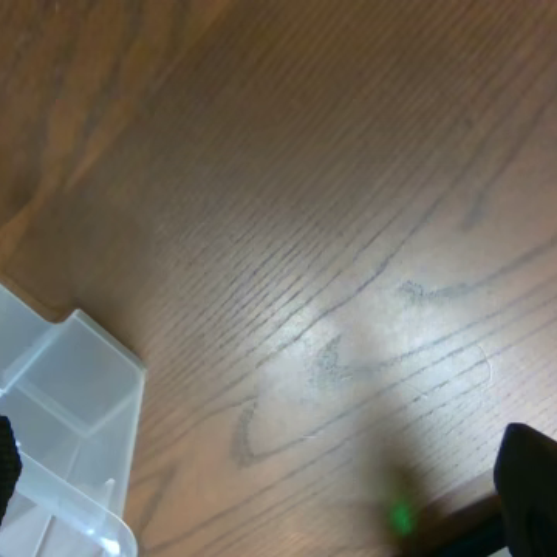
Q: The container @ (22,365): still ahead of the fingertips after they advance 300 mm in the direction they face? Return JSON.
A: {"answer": false}
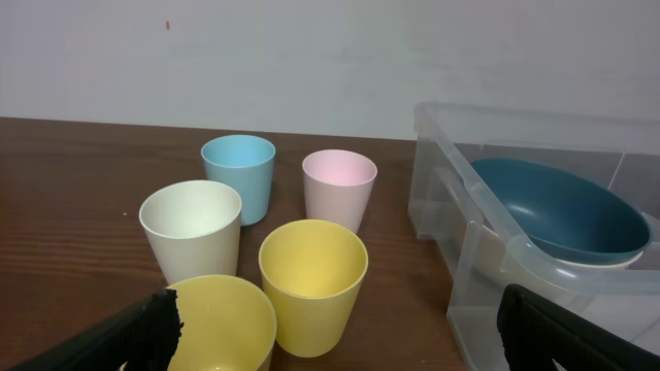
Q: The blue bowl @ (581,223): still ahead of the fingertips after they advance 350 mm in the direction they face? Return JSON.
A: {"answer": false}
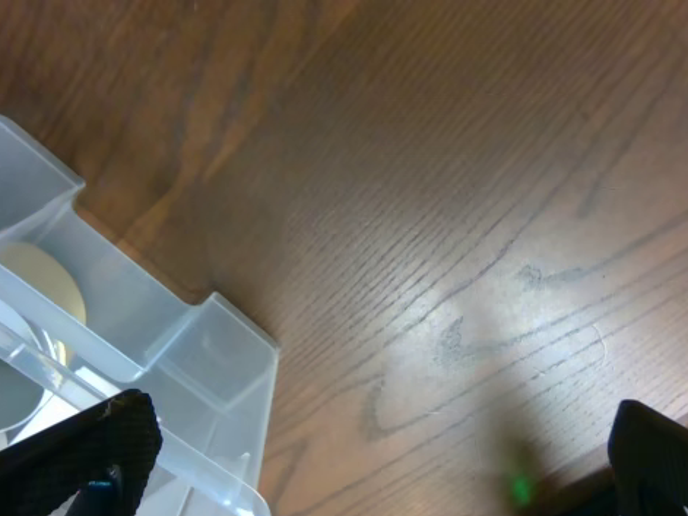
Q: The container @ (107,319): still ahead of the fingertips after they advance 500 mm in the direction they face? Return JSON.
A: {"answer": false}
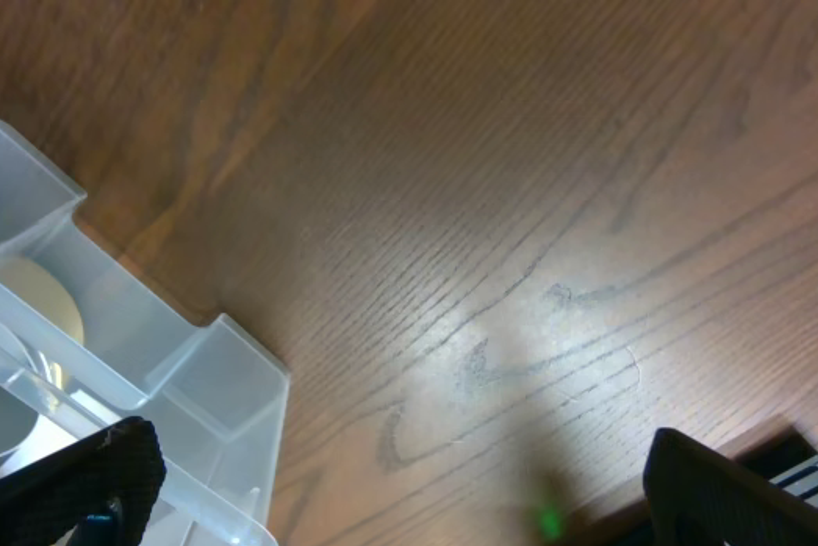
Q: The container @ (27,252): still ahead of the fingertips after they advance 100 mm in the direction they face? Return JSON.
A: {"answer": true}
